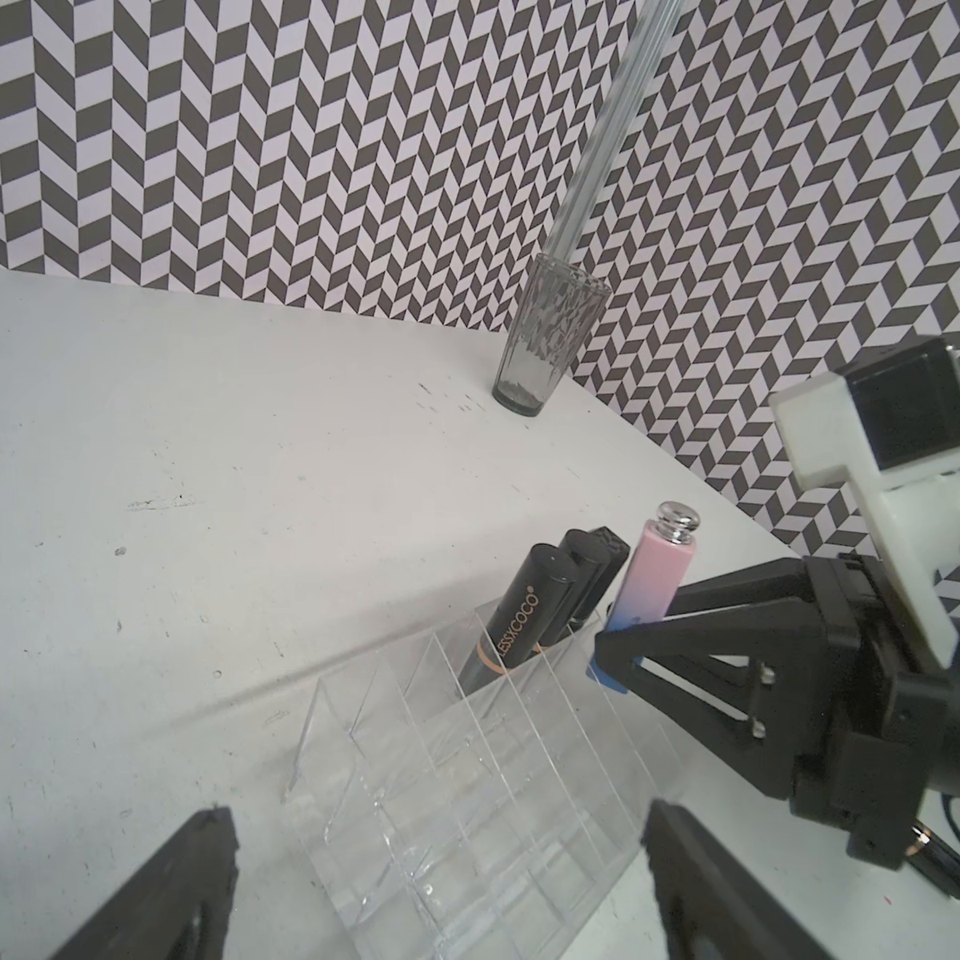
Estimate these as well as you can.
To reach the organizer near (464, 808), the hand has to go right.
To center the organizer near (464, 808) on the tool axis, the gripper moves 21 mm to the right and 125 mm down.
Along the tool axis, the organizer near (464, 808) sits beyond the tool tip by 92 mm.
